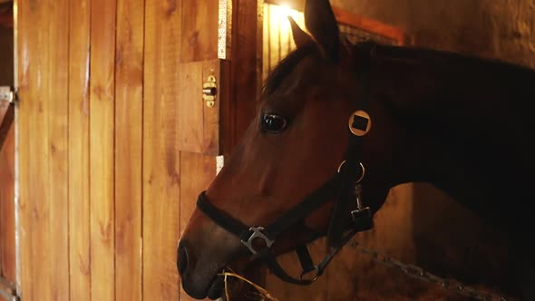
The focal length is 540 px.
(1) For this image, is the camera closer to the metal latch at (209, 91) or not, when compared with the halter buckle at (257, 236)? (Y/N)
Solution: N
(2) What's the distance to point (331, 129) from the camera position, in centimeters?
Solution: roughly 101.0cm
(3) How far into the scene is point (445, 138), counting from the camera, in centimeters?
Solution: roughly 102.8cm
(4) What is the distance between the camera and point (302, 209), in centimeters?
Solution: roughly 100.9cm
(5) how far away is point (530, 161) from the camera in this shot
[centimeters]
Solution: roughly 99.8cm
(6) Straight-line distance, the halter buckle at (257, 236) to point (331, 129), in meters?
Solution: roughly 0.244m
